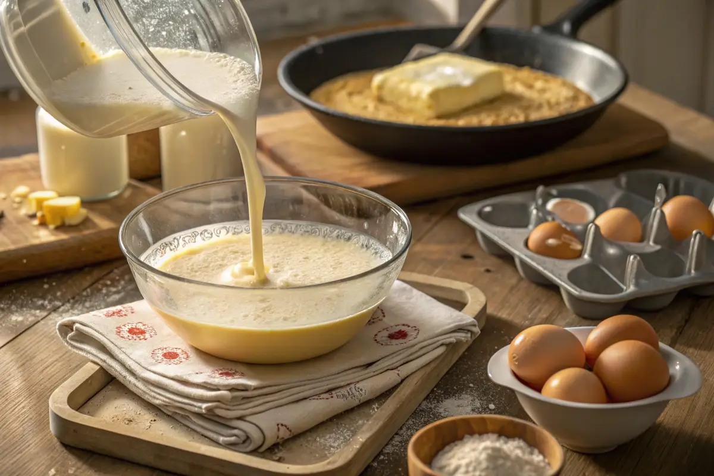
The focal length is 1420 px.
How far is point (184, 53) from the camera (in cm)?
106.7
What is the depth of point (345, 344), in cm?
107.2
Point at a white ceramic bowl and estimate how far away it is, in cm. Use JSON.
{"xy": [598, 417], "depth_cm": 94.6}
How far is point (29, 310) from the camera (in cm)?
118.9
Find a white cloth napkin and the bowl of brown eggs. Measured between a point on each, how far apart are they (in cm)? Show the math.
White cloth napkin: at (257, 387), depth ≈ 100.5 cm
Bowl of brown eggs: at (594, 380), depth ≈ 95.9 cm
Offset across the image ≈ 23.0 cm
Depth offset = 100.5 − 95.9 = 4.6 cm
Straight-line distance = √(offset across the image² + depth offset²) = √(23.0² + 4.6²) = 23.5 cm
